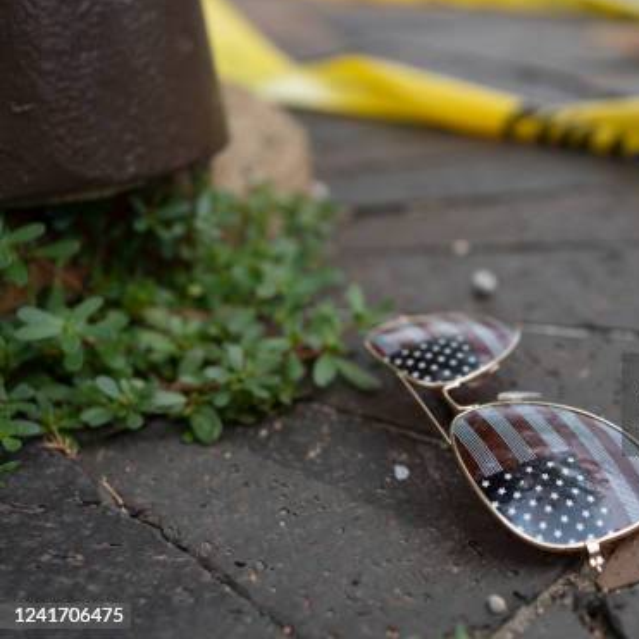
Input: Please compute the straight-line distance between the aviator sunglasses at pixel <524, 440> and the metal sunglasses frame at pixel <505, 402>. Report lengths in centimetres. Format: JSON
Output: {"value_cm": 2.9}
